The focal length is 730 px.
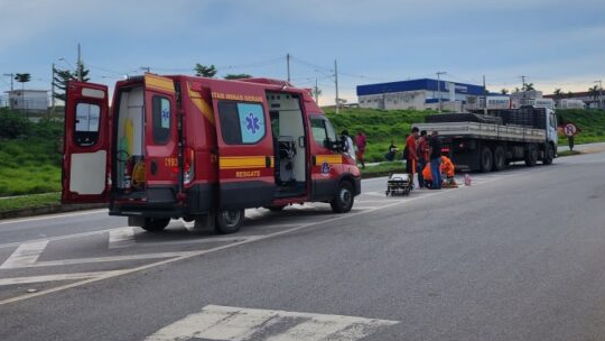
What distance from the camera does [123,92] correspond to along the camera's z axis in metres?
11.3

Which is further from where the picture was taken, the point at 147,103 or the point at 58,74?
the point at 58,74

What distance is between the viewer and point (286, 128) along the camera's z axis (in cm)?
1363

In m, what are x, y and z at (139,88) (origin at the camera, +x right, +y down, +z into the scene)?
(-2.42, -1.24, 11.00)

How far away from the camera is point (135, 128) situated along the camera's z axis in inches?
440

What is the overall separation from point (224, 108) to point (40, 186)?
13350mm

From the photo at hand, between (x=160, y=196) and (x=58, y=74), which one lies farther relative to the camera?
(x=58, y=74)

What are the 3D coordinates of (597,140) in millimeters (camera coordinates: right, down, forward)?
(28524, -2857, 68530)

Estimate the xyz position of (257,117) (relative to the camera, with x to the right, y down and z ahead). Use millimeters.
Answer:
(-744, -891, 12144)

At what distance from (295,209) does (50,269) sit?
23.2ft

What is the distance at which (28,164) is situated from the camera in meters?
34.2

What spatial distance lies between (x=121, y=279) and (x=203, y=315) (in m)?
1.98

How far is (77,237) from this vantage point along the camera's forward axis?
464 inches

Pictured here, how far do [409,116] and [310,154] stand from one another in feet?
191

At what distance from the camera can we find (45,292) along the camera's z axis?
24.3 ft

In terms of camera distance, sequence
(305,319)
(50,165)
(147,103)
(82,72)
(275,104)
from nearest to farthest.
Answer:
1. (305,319)
2. (147,103)
3. (275,104)
4. (50,165)
5. (82,72)

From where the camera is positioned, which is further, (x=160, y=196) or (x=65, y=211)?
(x=65, y=211)

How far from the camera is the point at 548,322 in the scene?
5.88 m

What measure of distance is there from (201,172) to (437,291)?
16.5 feet

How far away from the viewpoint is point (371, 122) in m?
62.1

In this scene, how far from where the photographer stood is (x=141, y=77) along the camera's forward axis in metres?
10.7

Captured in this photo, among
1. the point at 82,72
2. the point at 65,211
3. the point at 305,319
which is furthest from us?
the point at 82,72

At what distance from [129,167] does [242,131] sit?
6.17 feet
